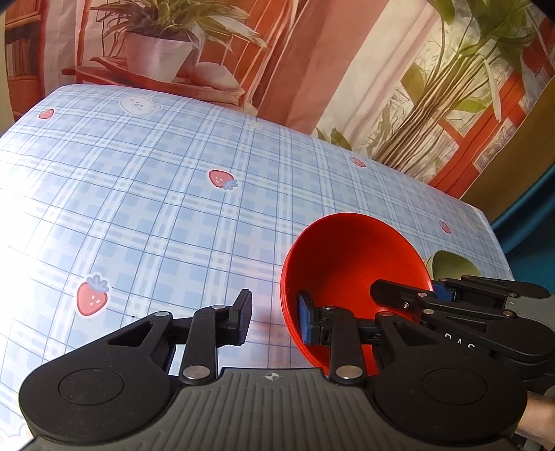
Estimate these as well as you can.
### What's the camera depth reading for the surface at (x=408, y=234)? Measure in centimeters. A rough figure will do.
31 cm.

### Work out how far the surface at (x=398, y=322) is from the camera's viewpoint. Measure in centimeters. A rough figure will do.
8 cm.

### Estimate how far from the lens the surface at (x=350, y=127) is. Measure in centimeters. A rough figure will do.
47 cm.

### quick q: the surface at (x=402, y=116) under 100 cm from the cam? (yes/no)
Yes.

